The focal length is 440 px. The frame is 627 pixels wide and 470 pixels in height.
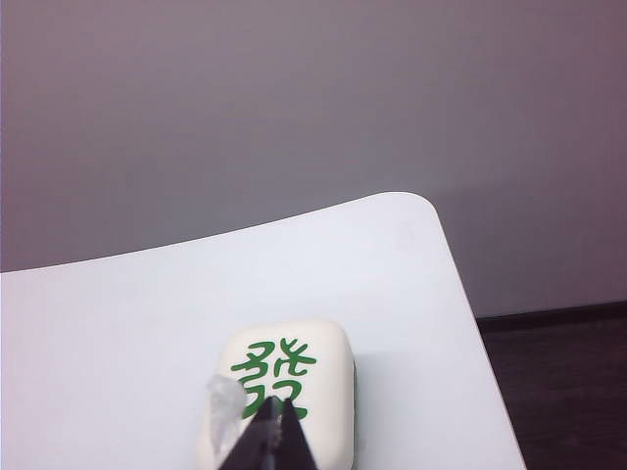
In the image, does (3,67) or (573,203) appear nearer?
(3,67)

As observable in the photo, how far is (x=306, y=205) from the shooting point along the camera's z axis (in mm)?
859

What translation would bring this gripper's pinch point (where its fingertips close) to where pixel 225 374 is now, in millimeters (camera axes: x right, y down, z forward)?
(-48, 48, 175)

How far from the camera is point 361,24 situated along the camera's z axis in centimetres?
63.7

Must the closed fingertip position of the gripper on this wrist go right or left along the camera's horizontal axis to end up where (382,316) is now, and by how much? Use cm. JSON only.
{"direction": "right", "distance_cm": 6.0}

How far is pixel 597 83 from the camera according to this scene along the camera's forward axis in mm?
698

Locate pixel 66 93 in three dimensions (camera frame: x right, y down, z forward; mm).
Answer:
(-402, -223, 711)

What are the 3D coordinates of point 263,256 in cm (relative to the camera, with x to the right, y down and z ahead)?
(-5.7, 2.3, 44.9)

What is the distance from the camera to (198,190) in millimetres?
838

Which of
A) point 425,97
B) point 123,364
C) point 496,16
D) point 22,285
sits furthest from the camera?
point 425,97

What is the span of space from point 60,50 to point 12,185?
12.31 inches

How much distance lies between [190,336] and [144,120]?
0.48 meters

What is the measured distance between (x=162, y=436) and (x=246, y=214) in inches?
23.23

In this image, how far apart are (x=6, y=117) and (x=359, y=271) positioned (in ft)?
2.26

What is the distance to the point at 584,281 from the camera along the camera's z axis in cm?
102.4

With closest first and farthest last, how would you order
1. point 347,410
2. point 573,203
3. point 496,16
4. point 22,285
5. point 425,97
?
point 347,410 < point 22,285 < point 496,16 < point 425,97 < point 573,203

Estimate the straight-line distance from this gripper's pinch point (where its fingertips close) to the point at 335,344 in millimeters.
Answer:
183

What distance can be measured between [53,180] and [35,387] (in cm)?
56.1

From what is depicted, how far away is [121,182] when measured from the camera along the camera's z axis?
829 mm

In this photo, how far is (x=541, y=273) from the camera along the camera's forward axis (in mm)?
1002

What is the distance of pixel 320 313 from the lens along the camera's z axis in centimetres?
37.4

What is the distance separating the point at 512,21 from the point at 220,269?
1.765ft

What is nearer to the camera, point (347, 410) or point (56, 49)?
point (347, 410)

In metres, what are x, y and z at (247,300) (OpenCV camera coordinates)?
(-0.065, 0.061, 0.406)

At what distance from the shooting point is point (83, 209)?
87.3 centimetres

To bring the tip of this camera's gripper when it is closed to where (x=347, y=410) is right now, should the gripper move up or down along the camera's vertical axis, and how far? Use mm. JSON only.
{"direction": "down", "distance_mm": 61}
